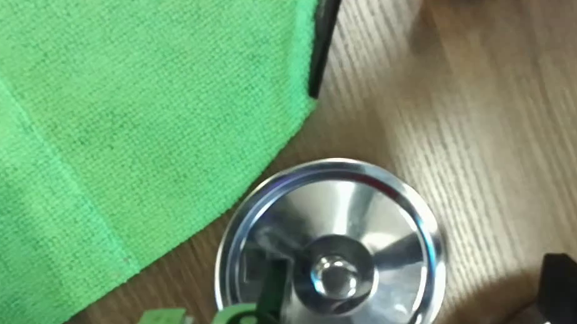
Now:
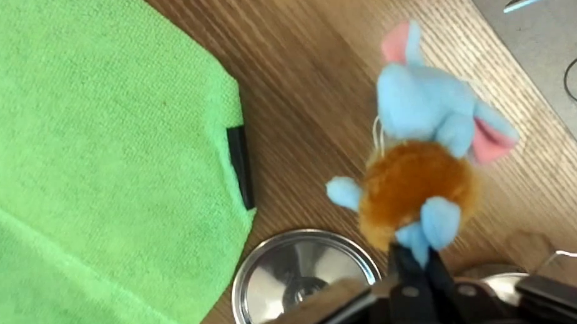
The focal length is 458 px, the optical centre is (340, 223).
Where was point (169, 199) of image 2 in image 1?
[195, 47]
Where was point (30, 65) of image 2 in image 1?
out of view
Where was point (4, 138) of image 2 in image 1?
out of view
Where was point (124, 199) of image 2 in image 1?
[127, 21]
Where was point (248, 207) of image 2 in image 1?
[309, 93]
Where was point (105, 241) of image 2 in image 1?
[66, 73]
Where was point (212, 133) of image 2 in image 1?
out of view
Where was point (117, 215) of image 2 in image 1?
[104, 41]
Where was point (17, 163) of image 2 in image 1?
out of view
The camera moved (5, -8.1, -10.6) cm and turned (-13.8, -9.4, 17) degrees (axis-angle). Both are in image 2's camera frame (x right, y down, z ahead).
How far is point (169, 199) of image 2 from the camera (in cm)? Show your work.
In image 1: (195, 47)
Lens distortion: small
Without the rotation = (195, 47) rotated by (13.8, 9.4, -17) degrees = (197, -35)
Disparity in y = -35 - 199 = -234 px
Pixels from centre = -35 - 223 = -258 px
Depth = (focal length * move down - pixels from centre * move ahead) / disparity = (458 * (-8.1) - (-258) * (-10.6)) / (-234) = (-3709.8 - 2734.8) / (-234) = -6444.6 / (-234) = 27.5 cm
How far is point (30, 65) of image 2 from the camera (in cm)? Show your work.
In image 1: out of view, so can't triangulate
Depth: about 25.2 cm
